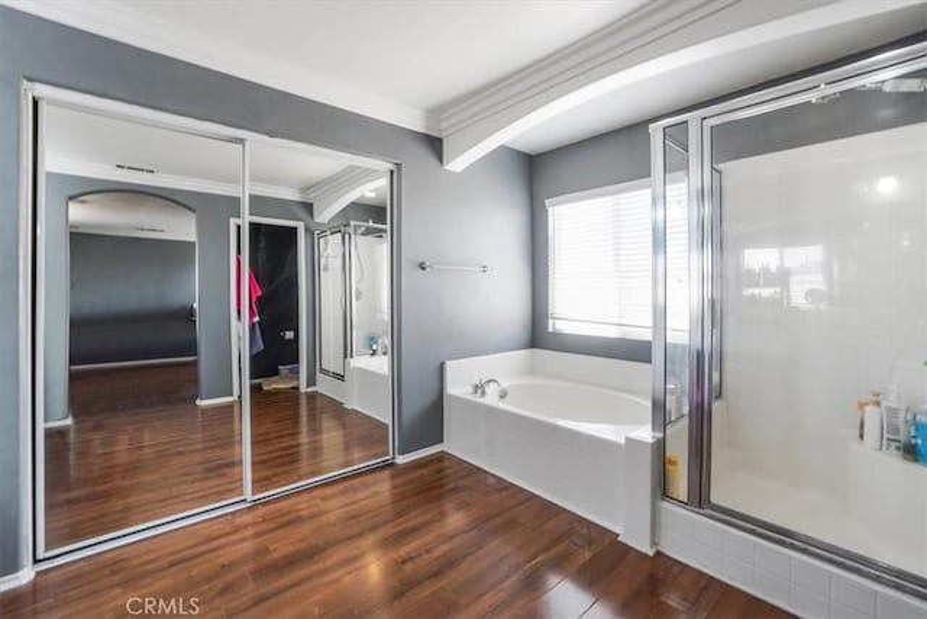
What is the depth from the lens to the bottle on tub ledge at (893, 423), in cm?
210.7
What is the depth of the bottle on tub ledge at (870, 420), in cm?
216.6
